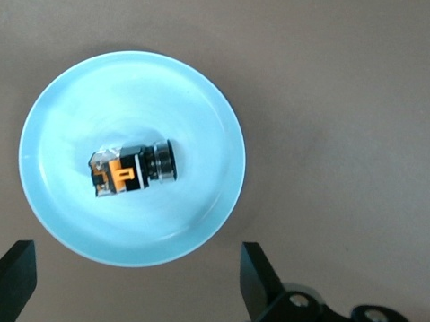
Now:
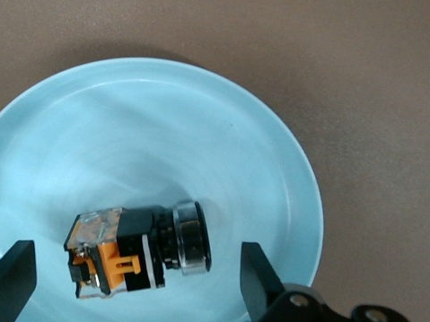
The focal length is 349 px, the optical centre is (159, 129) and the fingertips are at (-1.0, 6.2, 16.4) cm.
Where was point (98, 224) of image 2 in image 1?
[107, 153]
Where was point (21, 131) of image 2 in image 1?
[59, 98]
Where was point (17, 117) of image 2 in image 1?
[57, 89]
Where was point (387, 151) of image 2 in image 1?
[286, 108]
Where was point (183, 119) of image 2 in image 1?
[159, 90]
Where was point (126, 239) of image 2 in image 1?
[125, 158]
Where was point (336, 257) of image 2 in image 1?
[255, 175]
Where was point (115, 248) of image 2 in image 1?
[118, 163]
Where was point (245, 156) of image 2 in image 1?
[197, 112]
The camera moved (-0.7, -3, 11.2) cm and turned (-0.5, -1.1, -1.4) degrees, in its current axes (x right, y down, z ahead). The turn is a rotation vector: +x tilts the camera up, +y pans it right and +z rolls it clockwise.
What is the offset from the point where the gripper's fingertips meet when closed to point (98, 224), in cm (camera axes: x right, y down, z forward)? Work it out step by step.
Same point in image 1: (107, 153)
Lens distortion: small
With the camera's turn undone = (107, 153) rotated by (0.5, 1.1, 1.4) degrees = (113, 149)
Shift in y = 149 − 224 = -75 px
Pixels from centre = 149 − 129 = 20 px
Depth = (focal length × move down − pixels from centre × move ahead) ÷ shift = (349 × (-3) − 20 × 11.2) ÷ (-75) = (-1047 − 224) ÷ (-75) = -1271 ÷ (-75) = 16.9 cm
Right of the camera = (x − centre x) × depth ÷ focal length = (98 − 159) × 16.9 ÷ 349 = -3.0 cm
Down from the camera = (y − centre y) × depth ÷ focal length = (224 − 129) × 16.9 ÷ 349 = 4.6 cm
From the fingertips = (right, down, depth) − fingertips = (-3.0, 4.6, 16.9) − (-1.0, 6.2, 16.4) = (-2.0, -1.6, 0.5) cm
Would the fingertips close on that exact spot? maybe
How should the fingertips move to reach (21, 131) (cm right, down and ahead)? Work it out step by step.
Same point in image 1: (59, 98)
Lens distortion: small
With the camera's turn undone = (59, 98) rotated by (0.5, 1.1, 1.4) degrees = (67, 93)
Shift in x = 67 − 21 = 46 px
Pixels from centre = 67 − 159 = -92 px
Depth = (focal length × move right − pixels from centre × move ahead) ÷ shift = (349 × (-0.7) − (-92) × 11.2) ÷ 46 = (-244.3 − (-1030.4)) ÷ 46 = 786.1 ÷ 46 = 17.1 cm
Right of the camera = (x − centre x) × depth ÷ focal length = (21 − 159) × 17.1 ÷ 349 = -6.8 cm
Down from the camera = (y − centre y) × depth ÷ focal length = (131 − 129) × 17.1 ÷ 349 = 0.1 cm
From the fingertips = (right, down, depth) − fingertips = (-6.8, 0.1, 17.1) − (-1.0, 6.2, 16.4) = (-5.8, -6.1, 0.7) cm
Would the fingertips close on that exact spot? no
